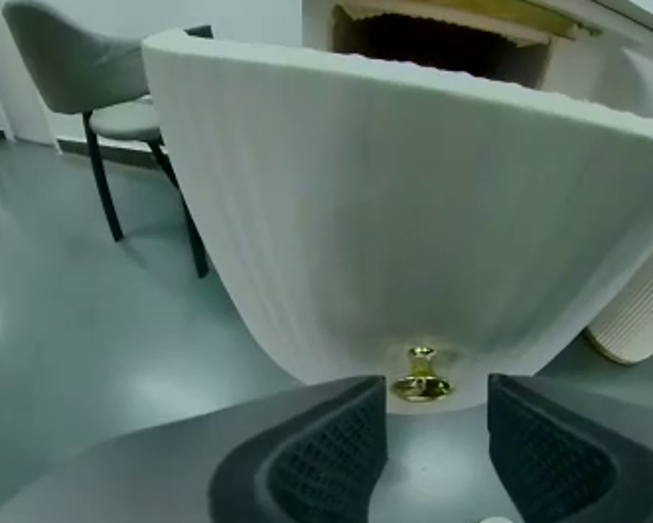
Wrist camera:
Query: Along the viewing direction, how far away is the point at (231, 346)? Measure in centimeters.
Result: 84.2
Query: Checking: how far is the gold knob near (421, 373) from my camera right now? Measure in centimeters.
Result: 12.1
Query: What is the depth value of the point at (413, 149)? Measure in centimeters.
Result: 6.4
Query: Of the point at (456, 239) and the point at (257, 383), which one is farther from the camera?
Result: point at (257, 383)
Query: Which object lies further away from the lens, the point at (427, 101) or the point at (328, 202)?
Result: point at (328, 202)
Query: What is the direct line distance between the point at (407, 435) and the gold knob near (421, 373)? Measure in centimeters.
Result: 60.2
